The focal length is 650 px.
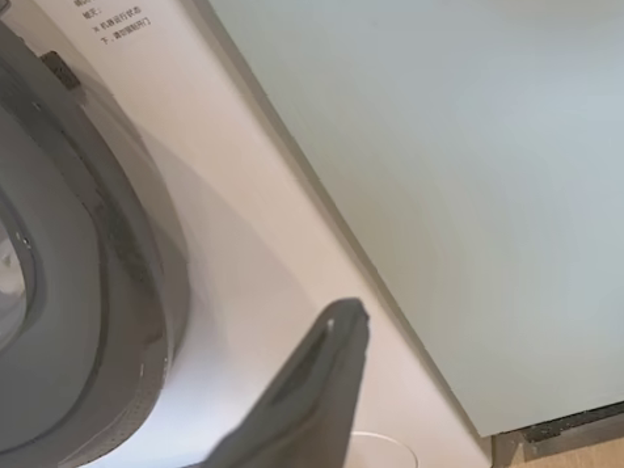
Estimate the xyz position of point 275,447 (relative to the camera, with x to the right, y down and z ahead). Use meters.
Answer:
(-0.004, 0.025, 0.079)

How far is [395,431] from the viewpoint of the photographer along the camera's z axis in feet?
1.818

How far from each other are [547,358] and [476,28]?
0.891 ft

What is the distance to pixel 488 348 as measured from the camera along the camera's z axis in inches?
18.61

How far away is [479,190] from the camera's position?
15.22 inches

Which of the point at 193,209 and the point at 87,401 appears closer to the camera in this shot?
the point at 193,209

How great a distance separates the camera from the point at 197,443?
601mm

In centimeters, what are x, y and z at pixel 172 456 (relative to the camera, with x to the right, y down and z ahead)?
(-11.8, 19.6, 61.6)

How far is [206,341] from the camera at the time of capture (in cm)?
50.6

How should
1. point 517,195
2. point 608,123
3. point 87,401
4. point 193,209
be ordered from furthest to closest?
1. point 87,401
2. point 193,209
3. point 517,195
4. point 608,123

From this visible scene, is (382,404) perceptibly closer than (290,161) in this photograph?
No

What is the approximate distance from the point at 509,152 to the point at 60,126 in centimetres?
23.2

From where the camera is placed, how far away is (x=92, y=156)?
1.196 ft

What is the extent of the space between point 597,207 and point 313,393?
0.345m

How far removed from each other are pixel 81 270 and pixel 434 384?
261 mm

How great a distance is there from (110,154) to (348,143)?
0.123 meters

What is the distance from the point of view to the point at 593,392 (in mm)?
493

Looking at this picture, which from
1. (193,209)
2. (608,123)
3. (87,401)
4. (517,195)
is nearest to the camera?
(608,123)

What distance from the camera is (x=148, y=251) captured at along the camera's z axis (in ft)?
1.314

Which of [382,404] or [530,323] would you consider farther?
[382,404]

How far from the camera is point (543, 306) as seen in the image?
43.9cm

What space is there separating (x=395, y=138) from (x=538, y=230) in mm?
113

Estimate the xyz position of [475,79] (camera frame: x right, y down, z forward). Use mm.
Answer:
(87, -85, 342)
